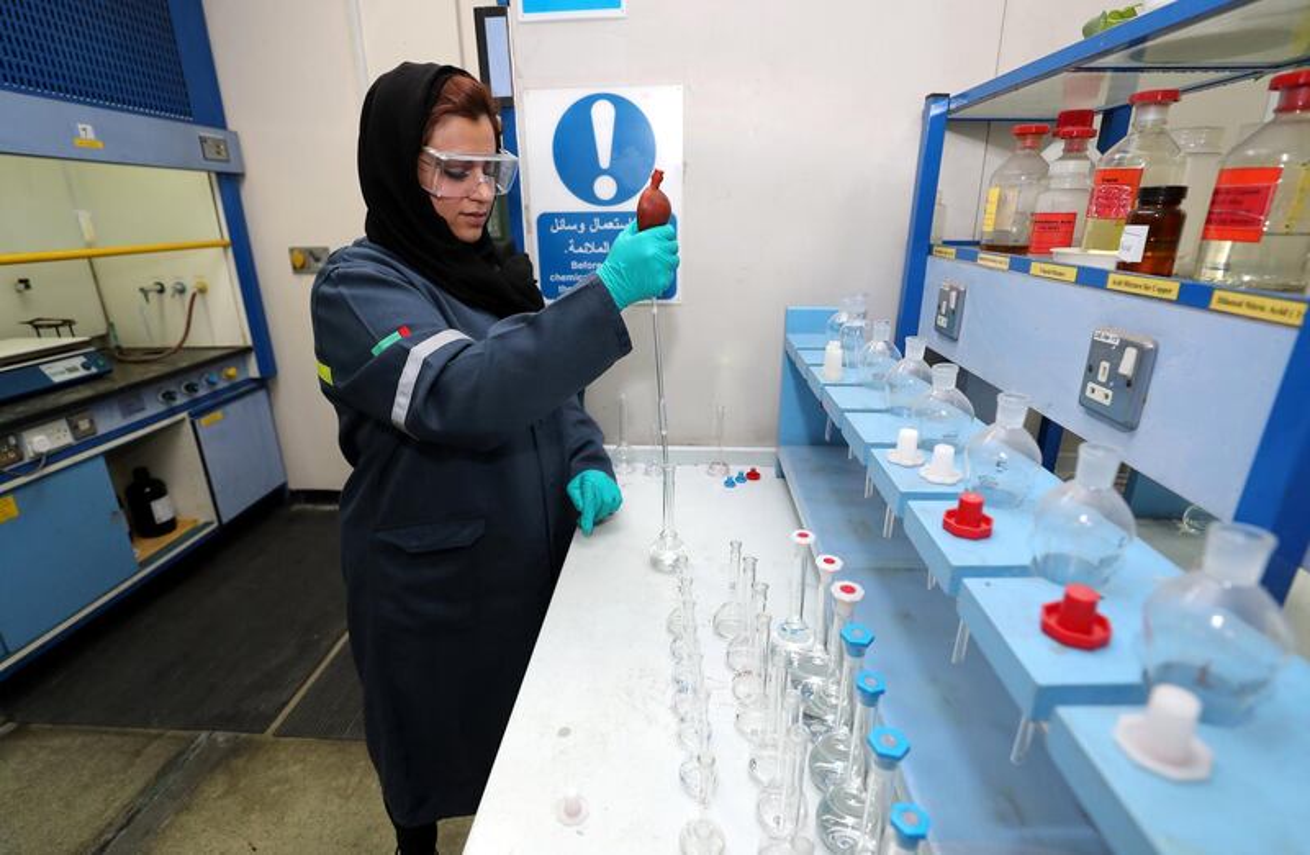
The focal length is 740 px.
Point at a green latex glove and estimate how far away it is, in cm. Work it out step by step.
Position in the image: (639, 264)
Opposite edges: (613, 297), (672, 226)
Apparent size = sqrt((672 - 613)^2 + (297 - 226)^2) = 92 px
Physical size ≈ 13.1 cm
Depth = focal length * physical size / apparent size = 740 * 13.1 / 92 = 105.4 cm
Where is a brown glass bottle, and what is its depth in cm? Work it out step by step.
Position in the image: (1156, 230)
Opposite edges: (1150, 272), (1165, 185)
Apparent size = sqrt((1165 - 1150)^2 + (272 - 185)^2) = 88 px
Physical size ≈ 10.5 cm
Depth = focal length * physical size / apparent size = 740 * 10.5 / 88 = 88.3 cm
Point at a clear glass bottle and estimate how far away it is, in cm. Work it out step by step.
Position in the image: (1219, 626)
Opposite edges: (1202, 719), (1237, 523)
Apparent size = sqrt((1237 - 1202)^2 + (719 - 523)^2) = 199 px
Physical size ≈ 15.2 cm
Depth = focal length * physical size / apparent size = 740 * 15.2 / 199 = 56.5 cm
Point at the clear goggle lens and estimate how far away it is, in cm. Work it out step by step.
Position in the image: (467, 172)
Opposite edges: (421, 174), (518, 171)
Apparent size = sqrt((518 - 421)^2 + (174 - 171)^2) = 97 px
Physical size ≈ 14.4 cm
Depth = focal length * physical size / apparent size = 740 * 14.4 / 97 = 109.9 cm
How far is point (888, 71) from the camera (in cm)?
146.5
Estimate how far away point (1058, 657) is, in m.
0.600
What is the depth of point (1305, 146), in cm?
79.2
